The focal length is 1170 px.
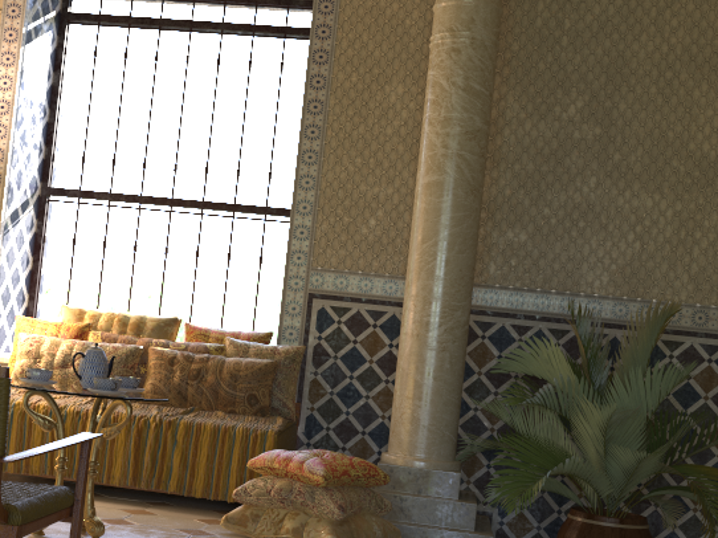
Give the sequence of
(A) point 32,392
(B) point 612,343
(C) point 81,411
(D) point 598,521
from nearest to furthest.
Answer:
1. (A) point 32,392
2. (D) point 598,521
3. (C) point 81,411
4. (B) point 612,343

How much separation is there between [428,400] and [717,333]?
108 inches

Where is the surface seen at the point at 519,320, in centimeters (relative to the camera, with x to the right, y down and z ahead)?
(145, 46, 1070)

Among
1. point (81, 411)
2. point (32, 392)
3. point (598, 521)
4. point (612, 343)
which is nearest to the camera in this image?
point (32, 392)

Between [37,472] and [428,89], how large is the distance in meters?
4.64

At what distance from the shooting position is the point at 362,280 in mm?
10851

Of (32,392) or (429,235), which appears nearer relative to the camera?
(32,392)

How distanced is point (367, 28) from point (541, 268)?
9.00 ft

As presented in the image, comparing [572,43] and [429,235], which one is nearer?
[429,235]

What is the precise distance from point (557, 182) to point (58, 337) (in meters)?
4.74

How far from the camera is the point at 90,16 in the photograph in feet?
40.2

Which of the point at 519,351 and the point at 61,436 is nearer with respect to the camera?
the point at 61,436

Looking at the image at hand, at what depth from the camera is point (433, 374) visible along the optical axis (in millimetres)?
9808

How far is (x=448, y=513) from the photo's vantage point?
9496mm

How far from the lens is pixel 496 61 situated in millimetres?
10236

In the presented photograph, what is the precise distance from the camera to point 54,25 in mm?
12153

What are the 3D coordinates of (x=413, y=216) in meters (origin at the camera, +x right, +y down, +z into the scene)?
(0.47, -0.44, 10.13)

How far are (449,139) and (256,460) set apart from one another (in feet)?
10.5

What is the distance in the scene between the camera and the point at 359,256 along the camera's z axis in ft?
35.7

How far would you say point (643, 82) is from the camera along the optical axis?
426 inches

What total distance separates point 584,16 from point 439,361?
11.5 feet

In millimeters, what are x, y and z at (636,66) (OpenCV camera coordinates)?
(2482, -1807, 10823)

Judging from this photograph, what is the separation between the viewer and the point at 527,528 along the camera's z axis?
415 inches
